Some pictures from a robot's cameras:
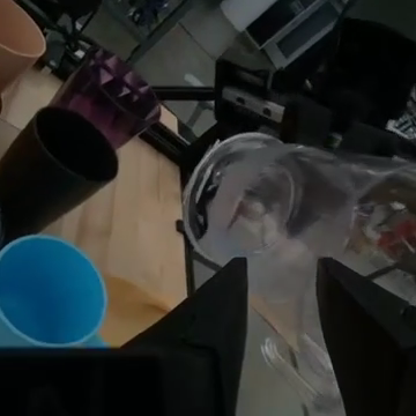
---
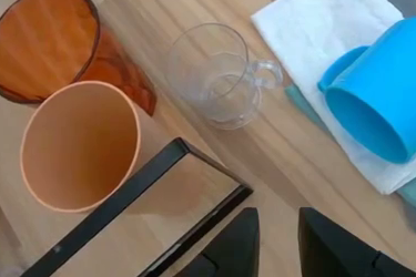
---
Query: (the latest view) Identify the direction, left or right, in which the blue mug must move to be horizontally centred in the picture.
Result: Left
